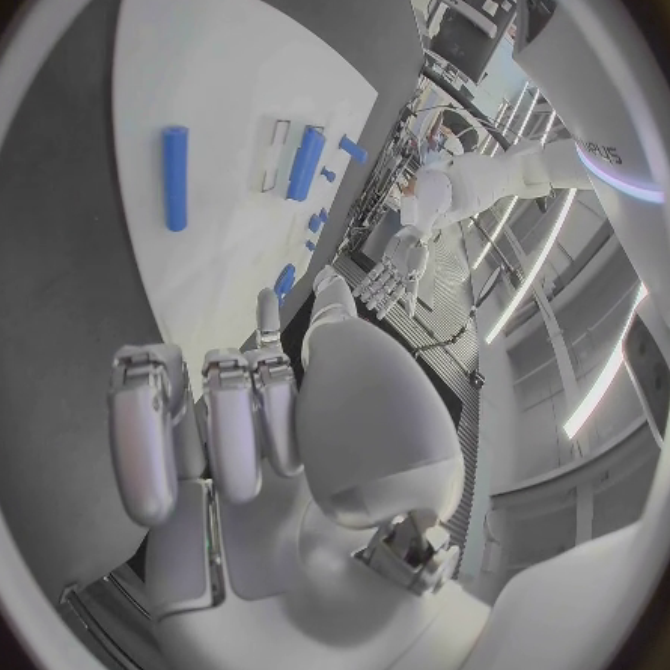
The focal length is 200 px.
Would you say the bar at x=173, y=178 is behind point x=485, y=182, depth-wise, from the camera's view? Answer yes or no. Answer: No
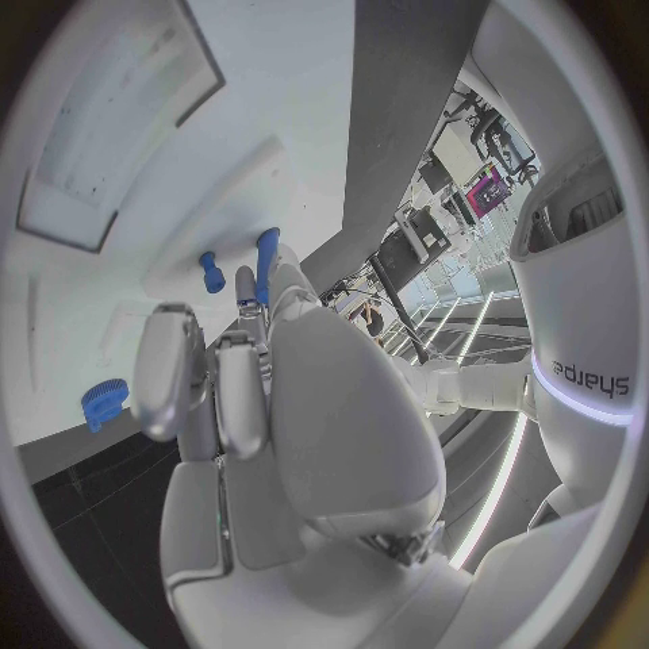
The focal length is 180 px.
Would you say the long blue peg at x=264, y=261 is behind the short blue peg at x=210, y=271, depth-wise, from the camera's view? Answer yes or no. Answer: Yes
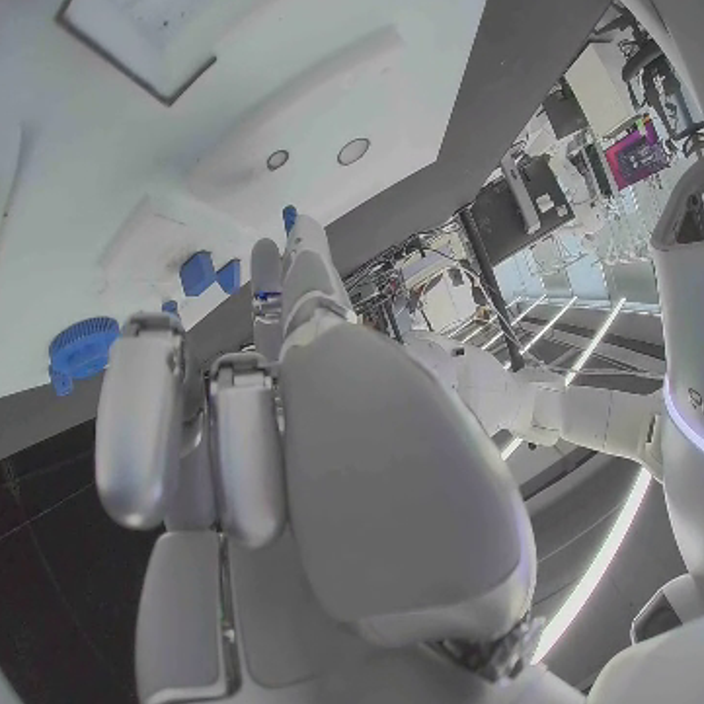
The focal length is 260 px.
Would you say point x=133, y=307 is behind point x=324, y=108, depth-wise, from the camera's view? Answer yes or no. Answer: Yes
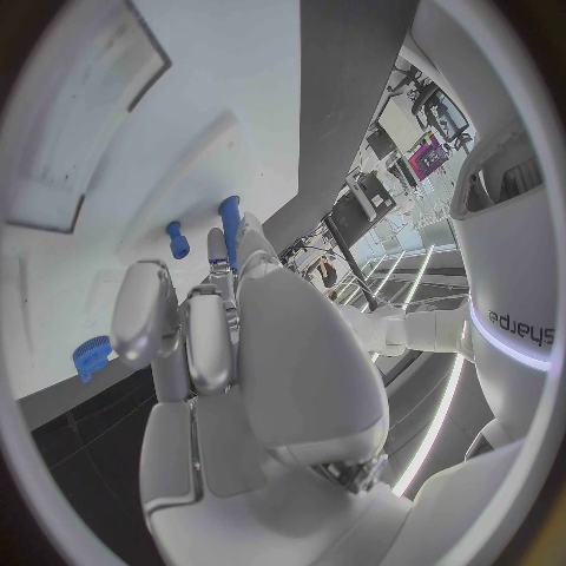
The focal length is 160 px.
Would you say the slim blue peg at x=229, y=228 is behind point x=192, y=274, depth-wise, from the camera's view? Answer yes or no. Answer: No
